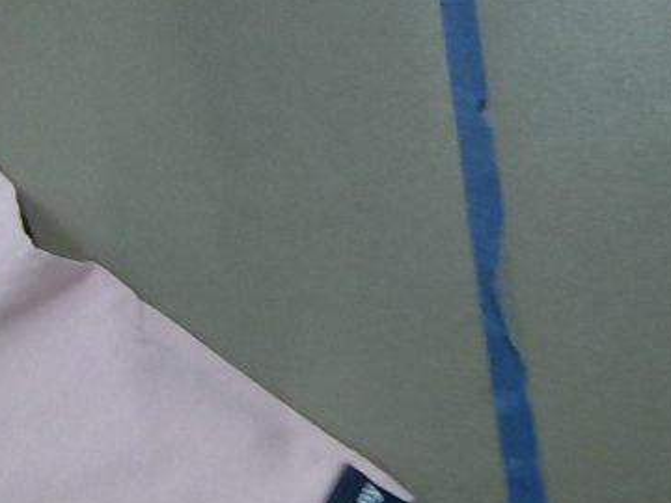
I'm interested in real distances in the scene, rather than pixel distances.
(1) How distant is the spot at pixel [226, 440] from the spot at pixel [327, 233]?
Solution: 6.4 cm
(2) Any idea how far the spot at pixel [282, 341] is from the spot at pixel [576, 325]?
Solution: 8.1 cm
(3) What's the 3D distance the spot at pixel [433, 123] to the spot at pixel [60, 289]?
Solution: 11.9 cm
(4) Estimate how far from the lens the spot at pixel [327, 233] is.
Solution: 24.4 cm
(5) Would the spot at pixel [60, 289] be more than 65 cm from the camera in this shot?
Solution: No
(6) Range to the spot at pixel [174, 224]?
Solution: 25.7 cm
(7) How far from the camera would you say the spot at pixel [282, 341] is?
Solution: 24.4 cm
(8) Is the spot at pixel [433, 123] nearer than 30 cm to the camera or not?
Solution: Yes
